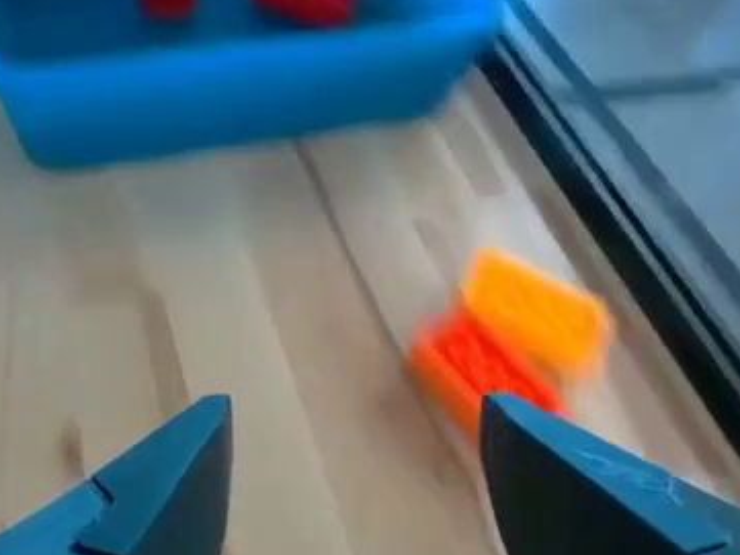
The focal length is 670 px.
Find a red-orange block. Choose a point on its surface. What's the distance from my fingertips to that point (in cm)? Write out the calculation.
Where the fingertips would meet: pixel (374, 431), depth ≈ 10.9 cm
Red-orange block: pixel (472, 359), depth ≈ 27.7 cm
Ahead = object depth - fingertip depth = 27.7 - 10.9 = 16.8 cm
Right of the fingertips ≈ 5.7 cm
Down from the fingertips ≈ -0.1 cm
Straight-line distance = sqrt(ahead^2 + right^2 + down^2) = sqrt(16.8^2 + 5.7^2 + (-0.1)^2) = 17.7 cm
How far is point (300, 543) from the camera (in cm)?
24.7
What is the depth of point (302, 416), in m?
0.275
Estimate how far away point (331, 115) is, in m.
0.355
